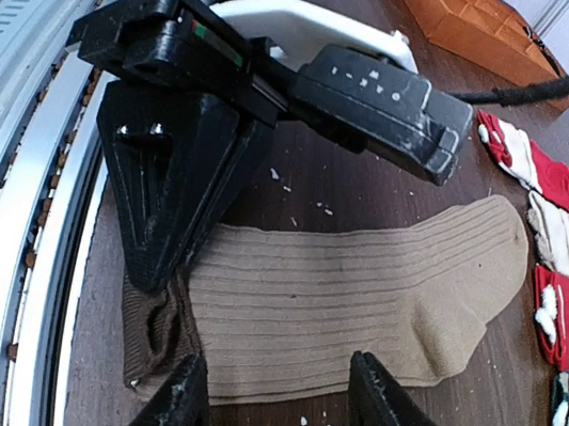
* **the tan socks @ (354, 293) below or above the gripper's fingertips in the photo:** above
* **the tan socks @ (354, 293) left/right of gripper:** right
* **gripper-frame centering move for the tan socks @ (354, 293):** right 4.0 centimetres, down 3.8 centimetres
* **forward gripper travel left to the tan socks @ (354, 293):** 7.6 centimetres
